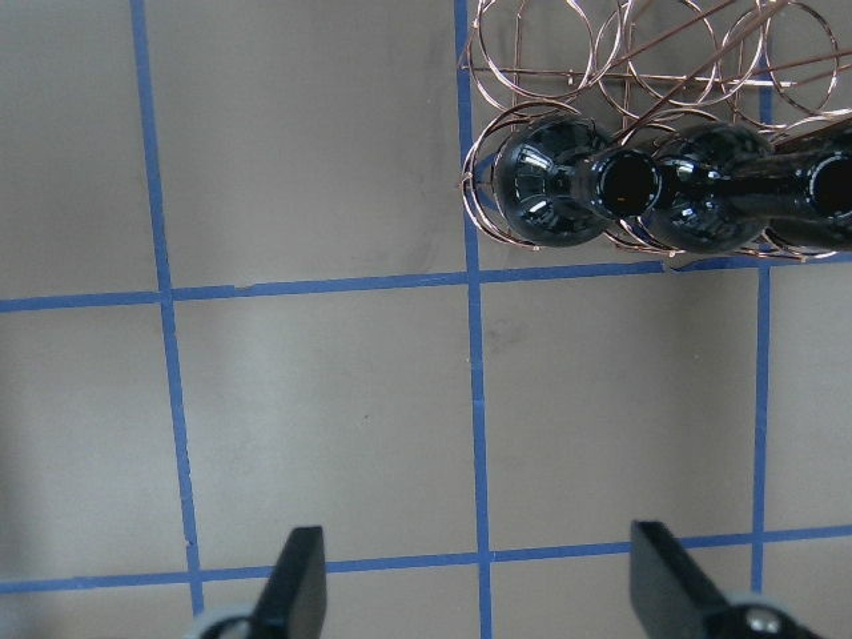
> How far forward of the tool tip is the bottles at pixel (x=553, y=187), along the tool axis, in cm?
16.4 cm
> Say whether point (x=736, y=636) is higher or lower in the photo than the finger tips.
lower
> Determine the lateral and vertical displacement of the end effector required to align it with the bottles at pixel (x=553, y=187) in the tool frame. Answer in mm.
51 mm to the right, 111 mm up
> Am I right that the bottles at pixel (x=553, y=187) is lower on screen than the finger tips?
no
